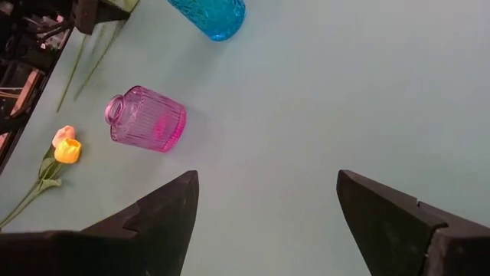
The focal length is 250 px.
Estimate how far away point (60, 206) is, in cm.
41.6
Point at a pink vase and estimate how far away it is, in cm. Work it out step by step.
Pixel: (145, 117)
Edges: (107, 106), (182, 131)
Apparent span = √((182 - 107)² + (131 - 106)²) = 79 px
Actual span ≈ 8.8 cm
Depth = focal length × actual span / apparent span = 250 × 8.8 / 79 = 27.8 cm
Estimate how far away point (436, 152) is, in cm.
19.0
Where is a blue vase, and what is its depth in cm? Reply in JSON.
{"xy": [217, 15], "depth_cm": 28.6}
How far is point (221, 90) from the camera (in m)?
0.304
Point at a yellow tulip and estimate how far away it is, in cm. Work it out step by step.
Pixel: (66, 152)
Edges: (65, 162), (69, 139)
Apparent span = √((69 - 65)² + (162 - 139)²) = 23 px
Actual span ≈ 3.9 cm
Depth = focal length × actual span / apparent span = 250 × 3.9 / 23 = 42.4 cm
